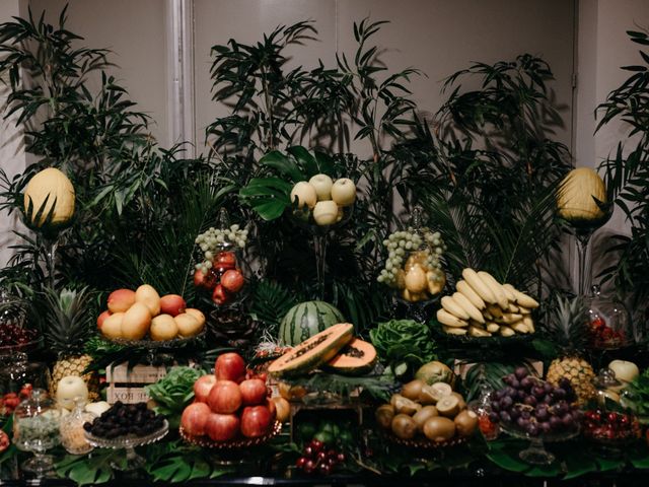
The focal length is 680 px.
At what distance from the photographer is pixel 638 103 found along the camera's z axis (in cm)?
357

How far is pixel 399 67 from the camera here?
13.2 ft

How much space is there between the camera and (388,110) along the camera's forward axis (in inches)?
151

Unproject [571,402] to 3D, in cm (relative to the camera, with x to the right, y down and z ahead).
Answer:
(85, 54, 233)

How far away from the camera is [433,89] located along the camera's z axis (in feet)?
13.2

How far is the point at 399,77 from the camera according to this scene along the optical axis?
3.99m

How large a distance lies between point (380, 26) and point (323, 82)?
53 cm

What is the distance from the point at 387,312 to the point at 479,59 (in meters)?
1.69

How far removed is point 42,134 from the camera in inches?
144

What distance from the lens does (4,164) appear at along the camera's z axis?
12.0ft

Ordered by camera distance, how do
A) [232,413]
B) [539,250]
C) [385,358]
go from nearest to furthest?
1. [232,413]
2. [385,358]
3. [539,250]

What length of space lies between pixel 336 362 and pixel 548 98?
2515mm

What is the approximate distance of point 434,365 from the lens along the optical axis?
8.68ft

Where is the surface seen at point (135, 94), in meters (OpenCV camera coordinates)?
(-1.12, -0.88, 4.04)

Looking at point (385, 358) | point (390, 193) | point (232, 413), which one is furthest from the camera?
point (390, 193)

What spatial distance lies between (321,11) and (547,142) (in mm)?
1540

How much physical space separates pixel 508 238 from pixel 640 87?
1113 mm

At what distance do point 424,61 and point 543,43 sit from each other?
0.73 m

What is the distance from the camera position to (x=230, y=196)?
3713mm

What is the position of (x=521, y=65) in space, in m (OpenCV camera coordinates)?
(1.16, -1.04, 3.98)

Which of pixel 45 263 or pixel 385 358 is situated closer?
pixel 385 358

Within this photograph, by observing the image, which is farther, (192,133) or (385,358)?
(192,133)

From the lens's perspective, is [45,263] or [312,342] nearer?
[312,342]
